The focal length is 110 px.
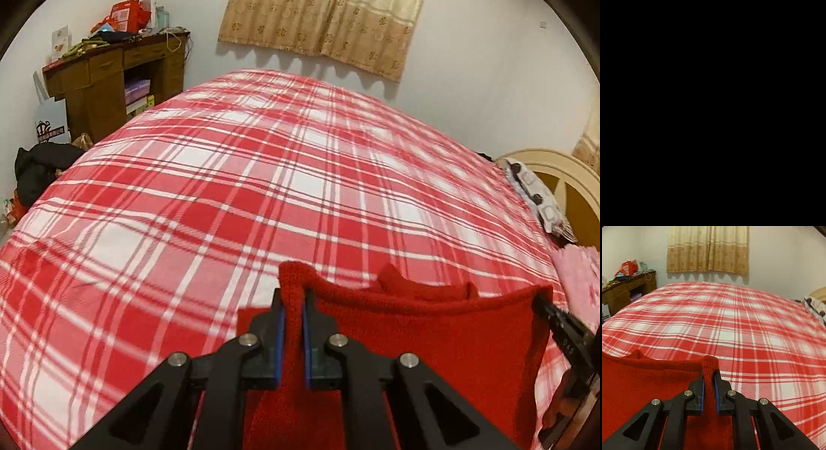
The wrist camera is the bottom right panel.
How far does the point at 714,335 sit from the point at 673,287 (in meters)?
0.762

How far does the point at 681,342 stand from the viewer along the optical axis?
0.281m

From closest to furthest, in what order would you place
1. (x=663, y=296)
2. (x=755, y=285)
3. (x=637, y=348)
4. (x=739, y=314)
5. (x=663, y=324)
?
(x=637, y=348) → (x=663, y=324) → (x=739, y=314) → (x=663, y=296) → (x=755, y=285)

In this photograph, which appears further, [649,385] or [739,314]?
[739,314]

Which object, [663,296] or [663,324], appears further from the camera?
[663,296]

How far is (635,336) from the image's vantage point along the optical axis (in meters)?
0.286

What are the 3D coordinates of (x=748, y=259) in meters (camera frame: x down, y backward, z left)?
(-1.350, -1.385, -0.610)

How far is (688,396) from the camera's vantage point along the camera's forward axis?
0.223ft

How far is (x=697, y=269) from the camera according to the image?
1.604 m

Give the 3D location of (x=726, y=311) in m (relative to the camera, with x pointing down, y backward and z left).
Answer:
(-0.115, -0.454, -0.056)

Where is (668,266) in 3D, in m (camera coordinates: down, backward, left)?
(-1.410, -1.594, 0.848)

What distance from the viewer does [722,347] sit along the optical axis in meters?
0.281

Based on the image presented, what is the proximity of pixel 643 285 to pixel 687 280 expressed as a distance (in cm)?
90.1

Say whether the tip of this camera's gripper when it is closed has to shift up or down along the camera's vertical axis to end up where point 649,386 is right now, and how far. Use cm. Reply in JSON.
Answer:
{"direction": "down", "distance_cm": 4.9}

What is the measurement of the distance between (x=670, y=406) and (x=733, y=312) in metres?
0.442

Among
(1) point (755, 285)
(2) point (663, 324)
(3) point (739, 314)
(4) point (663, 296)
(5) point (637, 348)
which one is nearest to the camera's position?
(5) point (637, 348)

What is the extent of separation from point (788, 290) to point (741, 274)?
95.5 centimetres

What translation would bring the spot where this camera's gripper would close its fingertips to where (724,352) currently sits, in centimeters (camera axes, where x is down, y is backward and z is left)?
(-0.8, -14.0, -3.4)

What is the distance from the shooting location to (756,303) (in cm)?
60.8

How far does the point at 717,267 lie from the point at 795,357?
5.974ft

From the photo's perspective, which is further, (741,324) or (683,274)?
(683,274)

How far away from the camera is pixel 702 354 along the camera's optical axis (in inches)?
10.04

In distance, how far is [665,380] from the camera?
177 millimetres

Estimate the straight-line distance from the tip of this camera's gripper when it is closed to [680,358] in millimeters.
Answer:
134

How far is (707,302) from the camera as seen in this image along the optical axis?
0.532 meters

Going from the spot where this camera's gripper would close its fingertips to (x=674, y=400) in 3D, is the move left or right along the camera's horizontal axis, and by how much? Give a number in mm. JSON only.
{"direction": "left", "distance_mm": 21}

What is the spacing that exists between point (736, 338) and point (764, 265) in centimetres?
185.3
